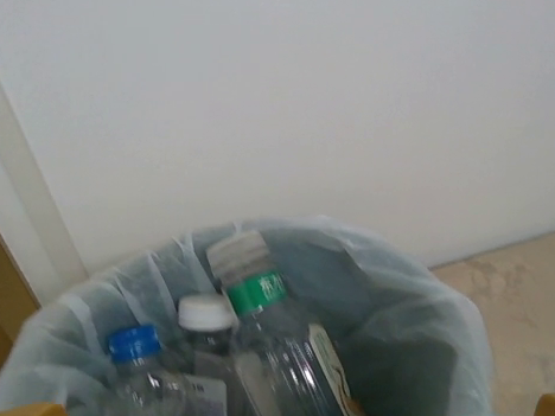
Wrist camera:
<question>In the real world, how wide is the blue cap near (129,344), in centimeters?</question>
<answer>1.9 cm</answer>
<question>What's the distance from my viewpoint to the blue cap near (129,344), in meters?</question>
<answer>0.289 m</answer>
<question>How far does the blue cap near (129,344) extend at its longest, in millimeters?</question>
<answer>30 mm</answer>
